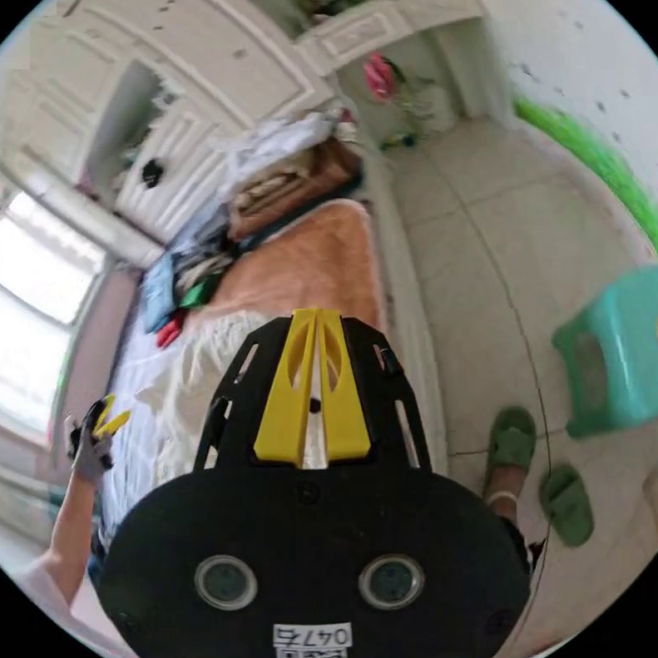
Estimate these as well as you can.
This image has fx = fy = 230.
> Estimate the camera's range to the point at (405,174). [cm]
107.0 cm
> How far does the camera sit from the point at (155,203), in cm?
101.9 cm
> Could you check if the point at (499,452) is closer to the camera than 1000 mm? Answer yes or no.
yes
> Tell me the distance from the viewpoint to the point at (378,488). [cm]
4.7 cm
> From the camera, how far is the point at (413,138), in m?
1.120 m
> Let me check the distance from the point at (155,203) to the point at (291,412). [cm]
157.9 cm
